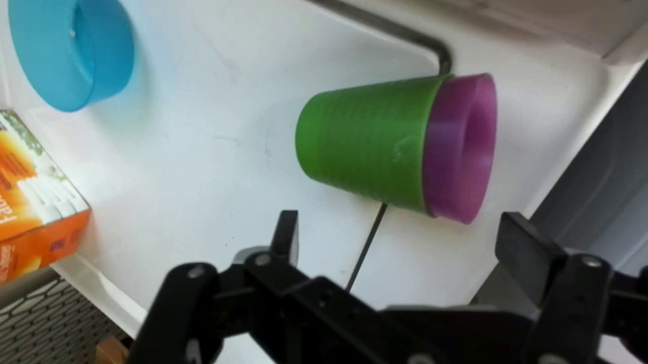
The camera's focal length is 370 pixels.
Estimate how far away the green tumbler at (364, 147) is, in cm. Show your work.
True size ≈ 5.8 cm
Edge pixels: (358, 194), (374, 84)
Size in the image = √((374 − 358)² + (194 − 84)²) = 111 px
Depth = focal length × true size ÷ size in the image = 370 × 5.8 ÷ 111 = 19.3 cm
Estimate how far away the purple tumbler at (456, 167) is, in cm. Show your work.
True size ≈ 6.5 cm
Edge pixels: (450, 219), (467, 76)
Size in the image = √((467 − 450)² + (219 − 76)²) = 144 px
Depth = focal length × true size ÷ size in the image = 370 × 6.5 ÷ 144 = 16.7 cm
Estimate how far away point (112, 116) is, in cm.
37.4
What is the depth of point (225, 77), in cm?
29.1
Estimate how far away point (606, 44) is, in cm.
17.4
